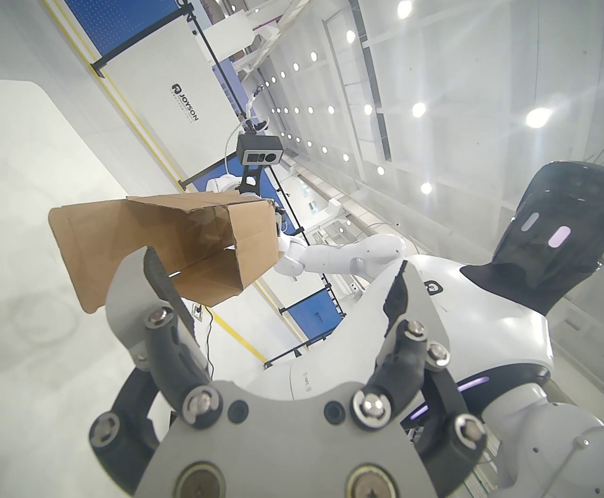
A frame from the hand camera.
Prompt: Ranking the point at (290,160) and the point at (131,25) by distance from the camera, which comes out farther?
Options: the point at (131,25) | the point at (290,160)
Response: the point at (290,160)

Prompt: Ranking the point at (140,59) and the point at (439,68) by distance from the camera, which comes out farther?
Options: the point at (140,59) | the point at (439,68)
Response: the point at (439,68)

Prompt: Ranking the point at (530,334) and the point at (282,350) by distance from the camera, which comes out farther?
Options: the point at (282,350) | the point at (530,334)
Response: the point at (282,350)

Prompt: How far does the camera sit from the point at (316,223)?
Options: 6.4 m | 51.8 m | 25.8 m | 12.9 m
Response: 6.4 m

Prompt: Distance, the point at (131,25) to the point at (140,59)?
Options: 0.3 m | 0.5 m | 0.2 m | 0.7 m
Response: 0.3 m

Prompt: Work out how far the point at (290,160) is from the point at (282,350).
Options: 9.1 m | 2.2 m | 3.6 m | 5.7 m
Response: 5.7 m

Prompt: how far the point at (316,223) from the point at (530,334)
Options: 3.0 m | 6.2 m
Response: 6.2 m

